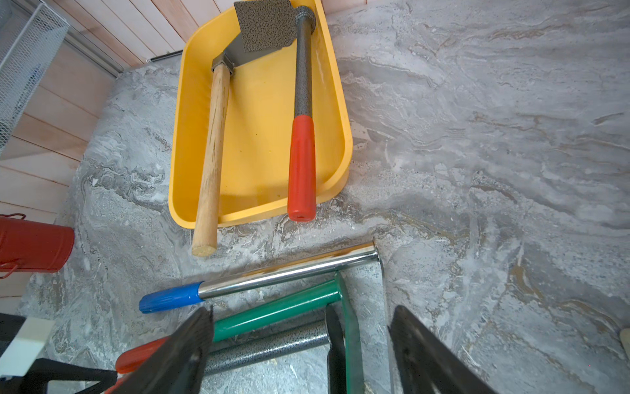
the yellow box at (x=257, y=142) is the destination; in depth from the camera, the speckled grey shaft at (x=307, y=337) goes farther
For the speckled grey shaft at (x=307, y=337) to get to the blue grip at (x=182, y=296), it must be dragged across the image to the left.
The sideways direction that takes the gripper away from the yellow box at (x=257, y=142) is right.
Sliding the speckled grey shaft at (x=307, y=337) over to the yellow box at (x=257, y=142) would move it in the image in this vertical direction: up.
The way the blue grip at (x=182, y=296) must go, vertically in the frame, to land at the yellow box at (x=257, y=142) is up.
